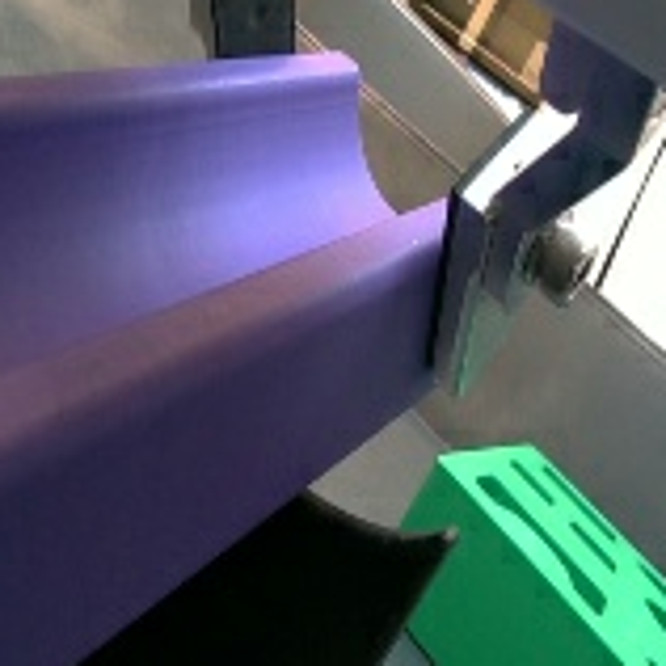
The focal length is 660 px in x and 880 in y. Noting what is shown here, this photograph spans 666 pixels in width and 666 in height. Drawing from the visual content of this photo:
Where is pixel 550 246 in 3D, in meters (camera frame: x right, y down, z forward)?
(0.035, -0.011, 0.108)

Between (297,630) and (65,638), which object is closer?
(65,638)

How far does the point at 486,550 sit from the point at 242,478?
0.176m

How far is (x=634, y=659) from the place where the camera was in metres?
0.237

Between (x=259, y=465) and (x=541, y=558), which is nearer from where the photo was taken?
(x=259, y=465)

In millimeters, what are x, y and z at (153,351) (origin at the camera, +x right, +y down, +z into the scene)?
(-21, 2, 78)

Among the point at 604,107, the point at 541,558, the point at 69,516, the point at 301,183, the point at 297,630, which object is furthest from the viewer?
the point at 541,558

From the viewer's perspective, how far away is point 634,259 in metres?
0.597

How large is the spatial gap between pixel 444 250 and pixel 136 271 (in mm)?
52

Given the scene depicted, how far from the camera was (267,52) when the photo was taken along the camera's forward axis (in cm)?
14.8

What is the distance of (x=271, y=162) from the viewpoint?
0.131 meters

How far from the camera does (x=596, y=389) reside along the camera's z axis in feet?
1.662

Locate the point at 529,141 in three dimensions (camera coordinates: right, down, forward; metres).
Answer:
(0.031, -0.023, 0.106)

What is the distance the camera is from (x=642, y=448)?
488mm

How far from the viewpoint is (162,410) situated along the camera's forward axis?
77 mm

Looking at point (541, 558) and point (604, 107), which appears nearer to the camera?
point (604, 107)

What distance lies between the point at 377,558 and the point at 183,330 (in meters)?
0.046

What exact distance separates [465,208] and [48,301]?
65mm

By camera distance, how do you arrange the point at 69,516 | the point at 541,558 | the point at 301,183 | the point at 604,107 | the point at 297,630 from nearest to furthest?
the point at 69,516 → the point at 604,107 → the point at 297,630 → the point at 301,183 → the point at 541,558

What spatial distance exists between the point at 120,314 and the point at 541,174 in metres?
0.067

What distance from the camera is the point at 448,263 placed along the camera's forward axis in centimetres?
11.6

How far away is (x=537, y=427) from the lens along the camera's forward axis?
51.7 centimetres
